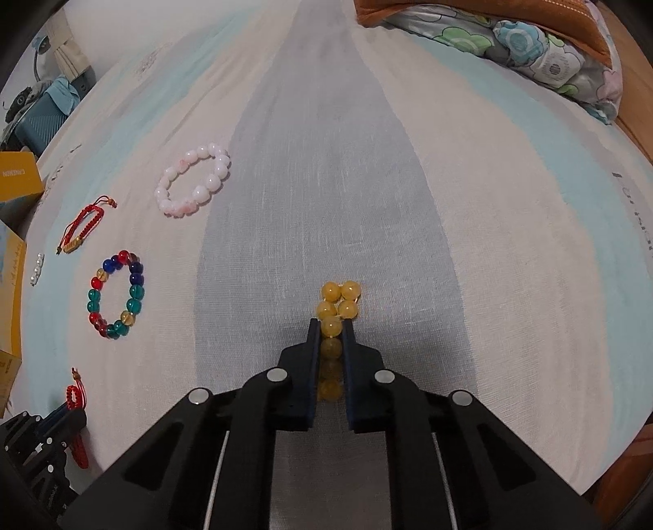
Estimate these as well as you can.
Checking: how far is the point at column 207, row 325 from the point at column 277, row 104? [cm] Digits only.

22.1

How much farther away does the point at column 314, row 61 sit than the point at column 207, row 325? [cm] Digits only.

16.3

Q: distance between the point at column 377, row 55 and the point at column 314, row 61? [cm] Digits only.

10.7

